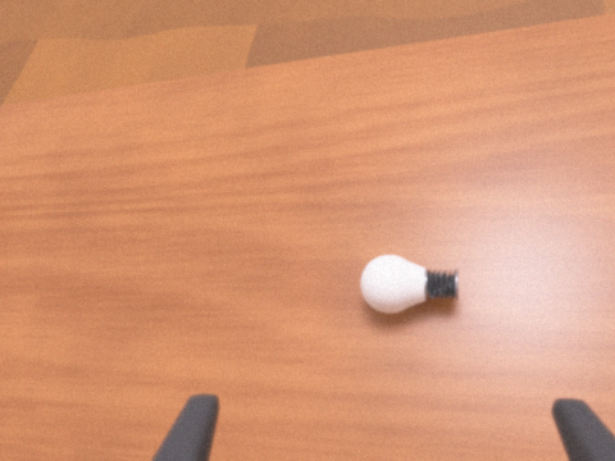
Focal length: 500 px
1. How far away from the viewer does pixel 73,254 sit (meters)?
0.262
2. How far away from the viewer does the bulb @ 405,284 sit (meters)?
0.180
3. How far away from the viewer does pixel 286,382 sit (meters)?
0.198
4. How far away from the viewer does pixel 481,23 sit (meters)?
0.248
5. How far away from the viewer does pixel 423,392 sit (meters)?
0.180
